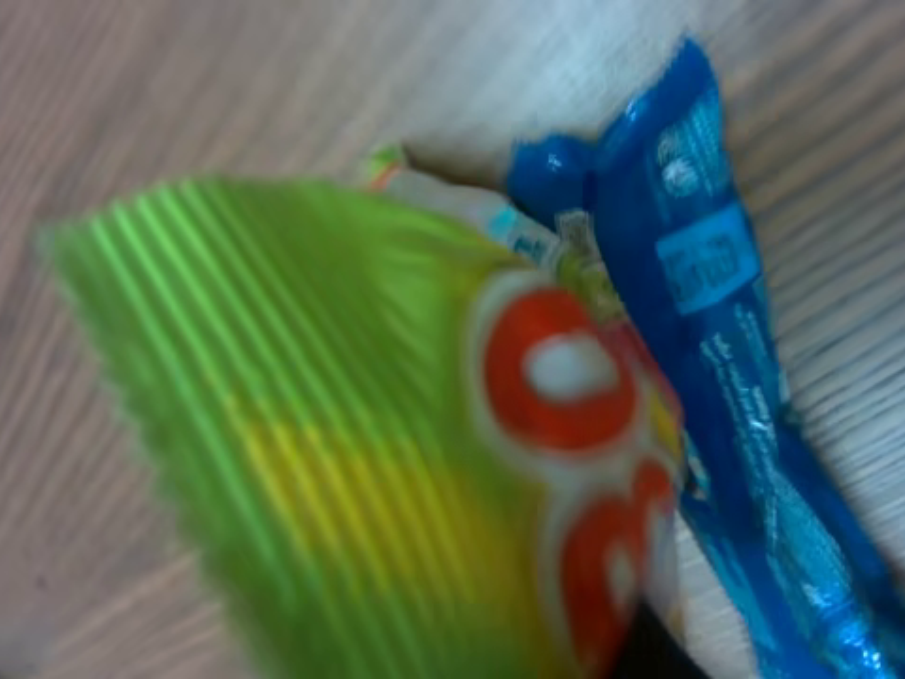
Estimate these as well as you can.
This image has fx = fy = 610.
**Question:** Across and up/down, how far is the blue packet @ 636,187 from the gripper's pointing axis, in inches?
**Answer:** The sideways and vertical offset from the gripper's axis to the blue packet @ 636,187 is 1.0 in right and 1.6 in up.

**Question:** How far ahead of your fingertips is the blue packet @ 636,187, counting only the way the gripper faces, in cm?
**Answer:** Measured along the approach axis, the fingertips are short of the blue packet @ 636,187 by 8.9 cm.

